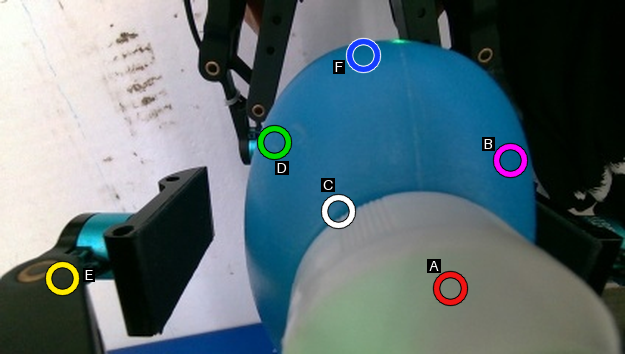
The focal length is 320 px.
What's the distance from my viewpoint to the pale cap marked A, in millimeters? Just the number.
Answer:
49
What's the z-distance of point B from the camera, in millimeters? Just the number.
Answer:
76
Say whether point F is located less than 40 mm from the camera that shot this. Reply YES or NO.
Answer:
NO
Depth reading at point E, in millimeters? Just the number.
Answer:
65
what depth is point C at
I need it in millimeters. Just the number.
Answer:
74
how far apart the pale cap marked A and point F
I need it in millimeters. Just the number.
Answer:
56
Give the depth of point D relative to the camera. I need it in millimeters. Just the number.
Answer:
81
